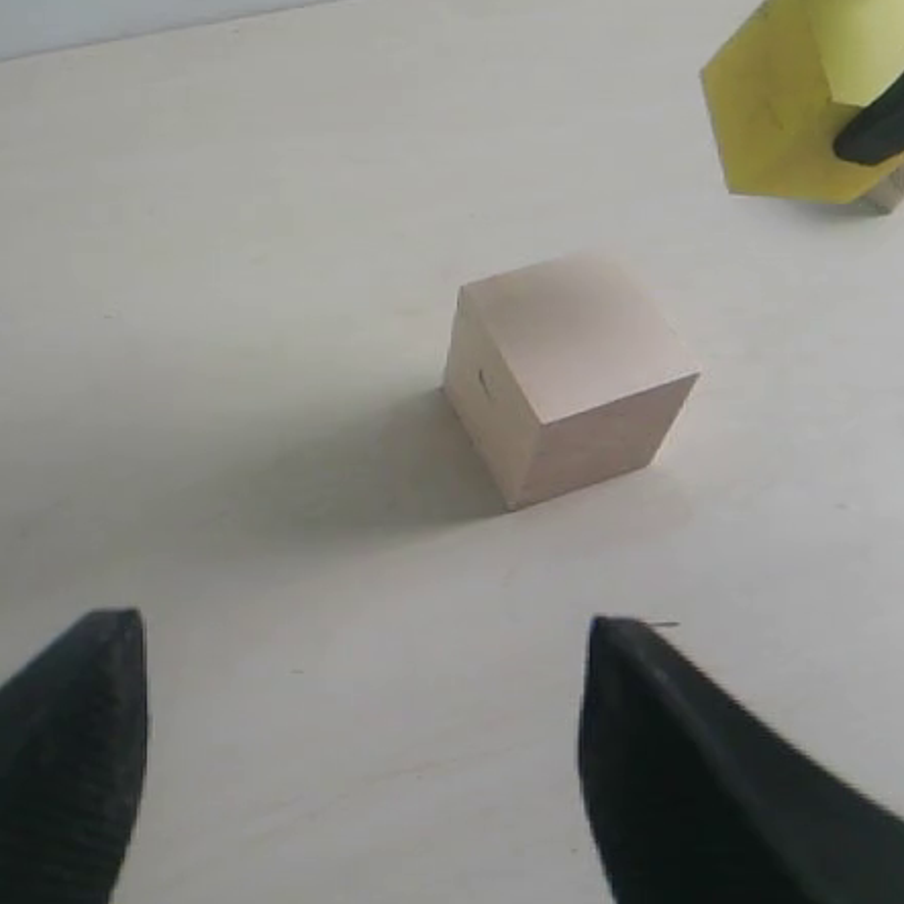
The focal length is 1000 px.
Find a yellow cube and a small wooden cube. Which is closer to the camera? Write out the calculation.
Yellow cube: pixel (825, 45), depth ≈ 31.9 cm
Small wooden cube: pixel (570, 378), depth ≈ 42.5 cm
Compare the depths: 31.9 < 42.5
Closer: yellow cube
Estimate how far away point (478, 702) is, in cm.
42.5
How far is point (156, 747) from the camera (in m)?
0.409
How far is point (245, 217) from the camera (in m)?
0.576
